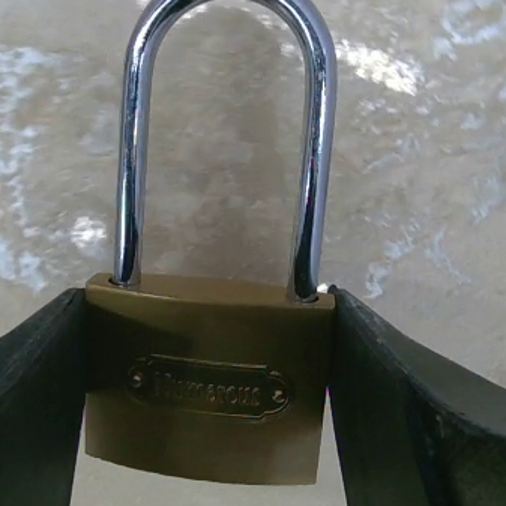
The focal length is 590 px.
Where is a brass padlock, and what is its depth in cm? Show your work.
Position in the image: (210, 368)
Edges: (116, 223), (322, 225)
Size in pixels = √((322 − 116)² + (225 − 223)²) = 206 px
Real size ≈ 4.6 cm
Depth = focal length × real size / size in pixels = 590 × 4.6 / 206 = 13.2 cm
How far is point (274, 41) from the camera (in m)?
0.169
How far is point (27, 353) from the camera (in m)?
0.100
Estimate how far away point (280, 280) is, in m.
0.188
